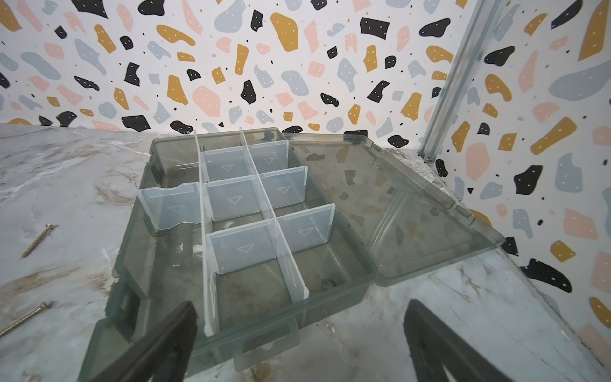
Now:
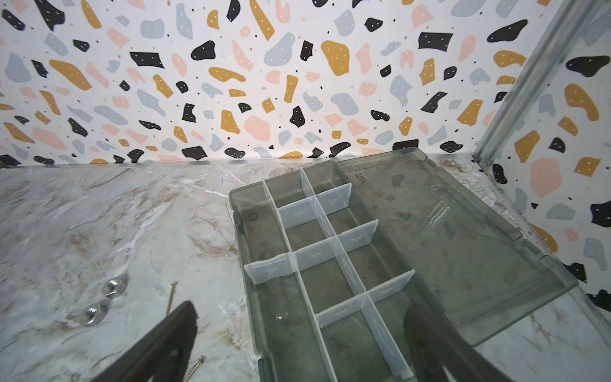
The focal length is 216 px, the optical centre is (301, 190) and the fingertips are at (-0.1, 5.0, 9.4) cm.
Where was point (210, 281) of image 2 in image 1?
[101, 227]
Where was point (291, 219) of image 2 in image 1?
[219, 172]
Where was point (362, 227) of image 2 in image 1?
[289, 171]
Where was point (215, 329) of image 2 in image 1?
[85, 274]
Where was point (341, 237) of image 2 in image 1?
[264, 178]
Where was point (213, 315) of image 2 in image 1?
[89, 259]
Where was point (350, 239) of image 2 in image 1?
[277, 187]
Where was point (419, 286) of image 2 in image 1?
[346, 235]
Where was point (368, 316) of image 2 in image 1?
[281, 256]
